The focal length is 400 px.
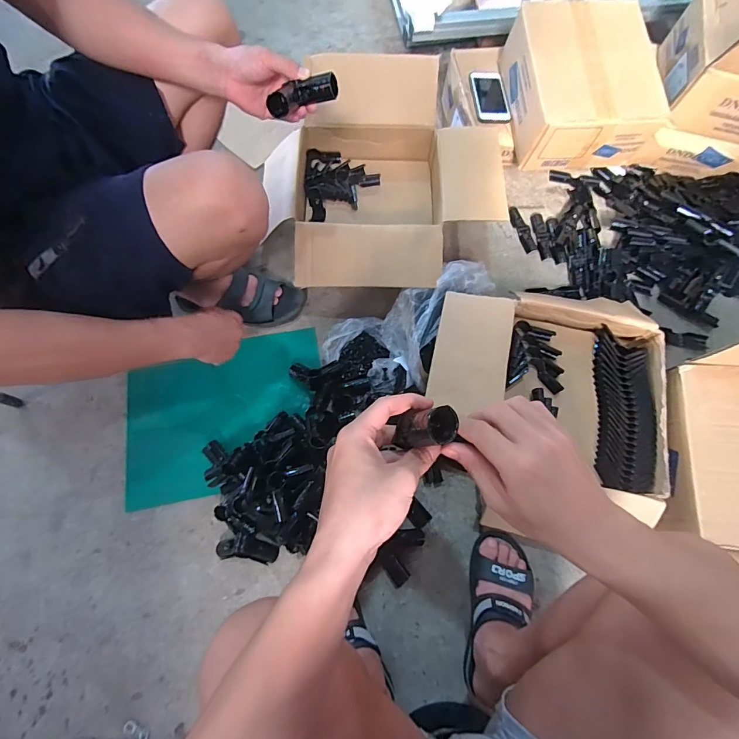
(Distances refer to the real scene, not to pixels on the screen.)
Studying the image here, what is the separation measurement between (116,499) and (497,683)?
28.66 inches

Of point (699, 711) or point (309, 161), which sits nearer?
point (699, 711)

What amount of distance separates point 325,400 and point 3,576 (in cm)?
64.4

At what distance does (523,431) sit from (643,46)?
3.395 ft

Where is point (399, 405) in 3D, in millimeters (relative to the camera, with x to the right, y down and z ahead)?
(26, 32, 352)

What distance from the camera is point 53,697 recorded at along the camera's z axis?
2.145 ft

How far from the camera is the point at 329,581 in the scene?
0.27 m

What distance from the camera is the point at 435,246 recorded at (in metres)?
0.81

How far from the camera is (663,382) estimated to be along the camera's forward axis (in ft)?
2.36

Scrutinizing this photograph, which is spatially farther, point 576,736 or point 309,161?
point 309,161

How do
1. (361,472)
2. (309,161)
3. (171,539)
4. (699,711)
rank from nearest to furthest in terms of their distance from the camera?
(361,472) < (699,711) < (171,539) < (309,161)

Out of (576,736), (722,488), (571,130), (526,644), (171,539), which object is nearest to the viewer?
(576,736)

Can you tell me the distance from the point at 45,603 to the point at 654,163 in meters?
1.61

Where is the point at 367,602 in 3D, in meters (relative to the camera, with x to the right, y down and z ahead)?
(-0.004, 0.407, 0.698)

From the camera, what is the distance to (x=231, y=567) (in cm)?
72.0

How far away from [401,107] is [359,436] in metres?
0.88

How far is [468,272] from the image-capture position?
80.9 cm

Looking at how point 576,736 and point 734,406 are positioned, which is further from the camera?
point 734,406

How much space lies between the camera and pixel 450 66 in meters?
1.00

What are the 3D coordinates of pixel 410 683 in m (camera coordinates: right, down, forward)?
(0.067, 0.519, 0.659)

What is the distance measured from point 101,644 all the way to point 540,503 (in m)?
0.78

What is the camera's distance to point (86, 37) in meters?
0.58

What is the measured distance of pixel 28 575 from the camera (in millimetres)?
702
